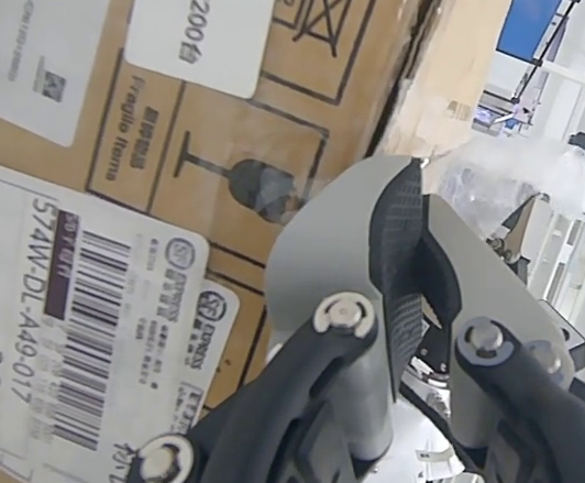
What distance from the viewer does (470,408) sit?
8.2 centimetres

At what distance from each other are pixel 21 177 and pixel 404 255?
0.089 meters

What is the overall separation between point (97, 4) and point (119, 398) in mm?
89

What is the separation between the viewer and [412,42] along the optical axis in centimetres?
9.8

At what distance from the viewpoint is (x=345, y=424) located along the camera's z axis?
88 mm

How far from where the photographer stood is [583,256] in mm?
6018

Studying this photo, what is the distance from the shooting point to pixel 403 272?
10.7 centimetres

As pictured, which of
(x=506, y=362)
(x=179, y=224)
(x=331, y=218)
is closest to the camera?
(x=506, y=362)

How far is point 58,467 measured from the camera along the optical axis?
14.8cm

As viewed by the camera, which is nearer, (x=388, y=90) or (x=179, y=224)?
(x=388, y=90)

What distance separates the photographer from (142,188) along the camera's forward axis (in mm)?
122

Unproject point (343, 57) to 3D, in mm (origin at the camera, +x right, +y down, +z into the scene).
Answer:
(10, -36, 100)

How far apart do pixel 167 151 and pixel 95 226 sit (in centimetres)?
2.5

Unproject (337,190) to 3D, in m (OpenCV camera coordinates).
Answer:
(0.009, -0.010, 0.101)

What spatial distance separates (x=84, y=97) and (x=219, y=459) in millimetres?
83

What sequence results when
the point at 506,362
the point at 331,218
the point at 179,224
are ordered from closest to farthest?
the point at 506,362 < the point at 331,218 < the point at 179,224

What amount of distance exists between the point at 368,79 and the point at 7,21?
81 millimetres

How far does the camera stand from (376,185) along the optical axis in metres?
0.100

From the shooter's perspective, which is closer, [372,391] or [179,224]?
[372,391]

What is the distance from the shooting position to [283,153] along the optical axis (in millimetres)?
109

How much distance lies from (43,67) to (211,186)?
46 millimetres

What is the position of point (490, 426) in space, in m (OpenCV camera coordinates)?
(0.030, 0.029, 0.079)
